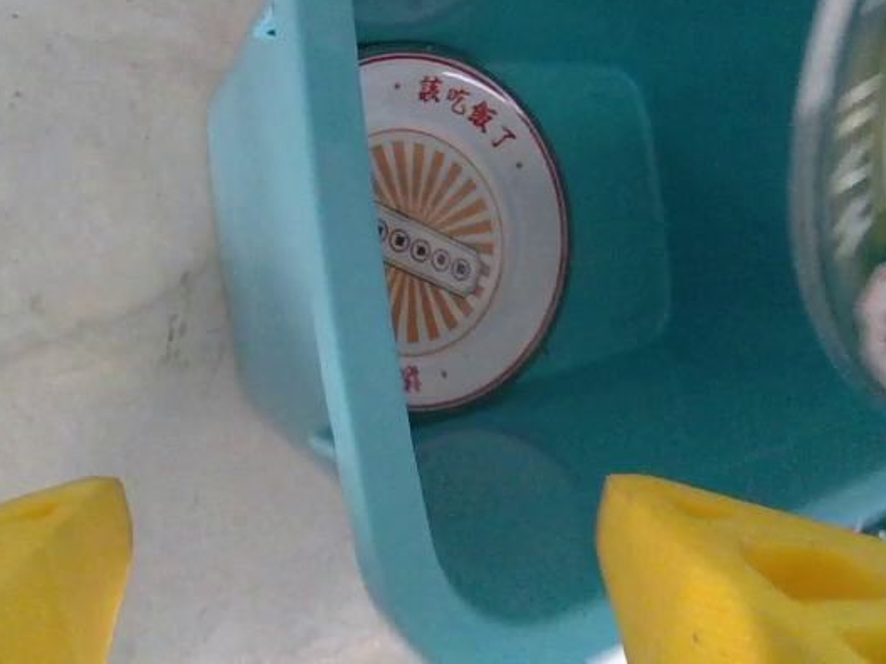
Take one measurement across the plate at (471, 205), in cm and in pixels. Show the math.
Physical span: about 16.7 cm
Edge pixels: (452, 58), (492, 389)
Span in the image = sqrt((492 - 452)^2 + (389 - 58)^2) = 333 px
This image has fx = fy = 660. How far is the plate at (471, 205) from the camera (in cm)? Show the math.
Depth = focal length * physical span / span in the image = 660 * 16.7 / 333 = 33.1 cm
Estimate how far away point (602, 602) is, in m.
0.162
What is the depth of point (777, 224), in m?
0.355
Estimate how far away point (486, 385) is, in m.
0.328
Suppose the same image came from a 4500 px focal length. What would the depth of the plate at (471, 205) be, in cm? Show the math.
Depth = focal length * physical span / span in the image = 4500 * 16.7 / 333 = 225.7 cm
